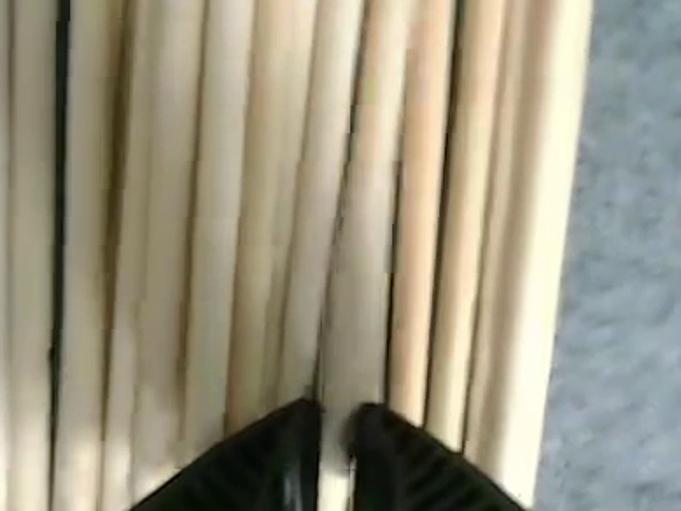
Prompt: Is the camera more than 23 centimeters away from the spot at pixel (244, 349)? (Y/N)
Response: N

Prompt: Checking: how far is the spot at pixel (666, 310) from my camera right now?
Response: around 12.1 centimeters

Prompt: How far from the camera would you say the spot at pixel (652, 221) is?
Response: around 11.8 centimeters

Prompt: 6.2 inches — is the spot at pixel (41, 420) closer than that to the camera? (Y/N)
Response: Y

